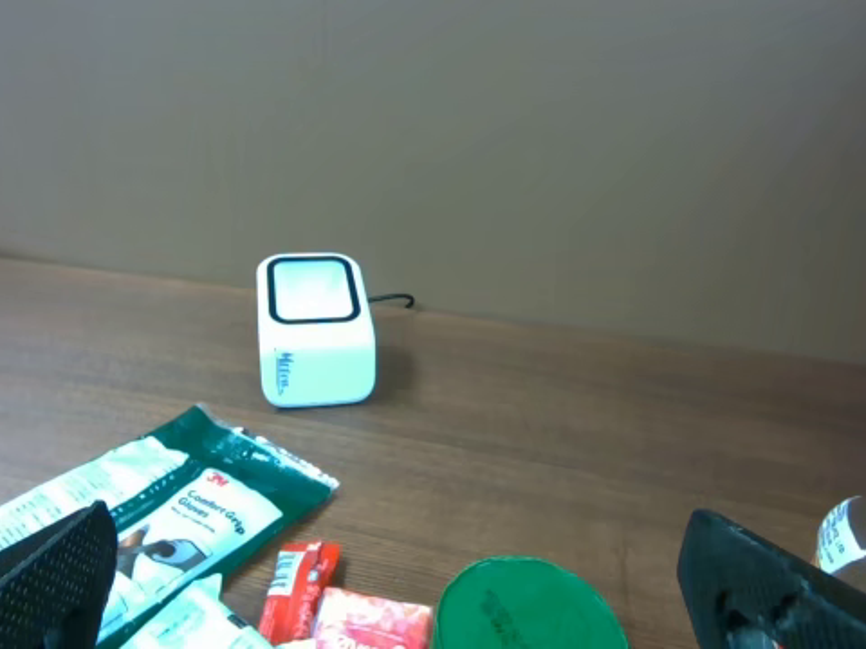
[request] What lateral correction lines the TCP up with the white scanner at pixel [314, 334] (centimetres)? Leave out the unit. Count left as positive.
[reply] 6.6
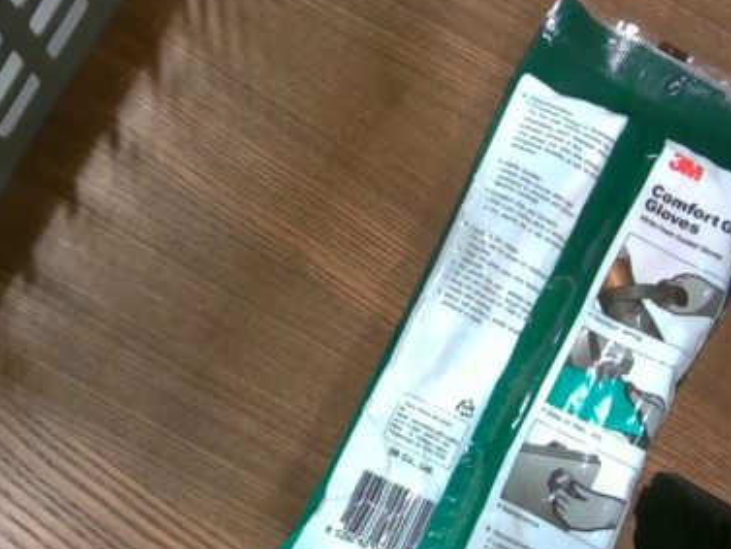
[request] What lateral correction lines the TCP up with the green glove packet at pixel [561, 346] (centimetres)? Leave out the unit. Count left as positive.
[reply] -11.2
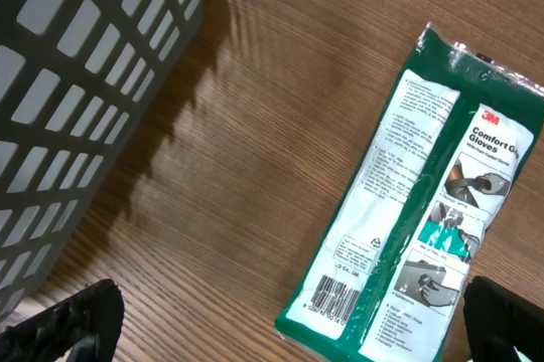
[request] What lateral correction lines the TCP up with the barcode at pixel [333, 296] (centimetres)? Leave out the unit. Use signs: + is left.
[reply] -3.3
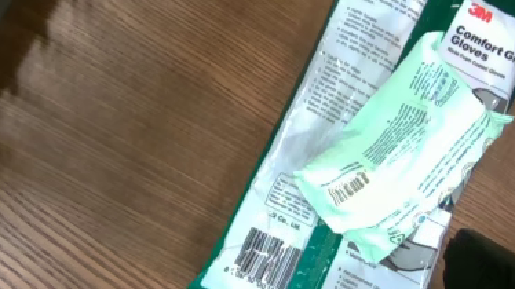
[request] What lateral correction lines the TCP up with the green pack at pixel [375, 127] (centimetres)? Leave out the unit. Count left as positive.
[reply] -9.1
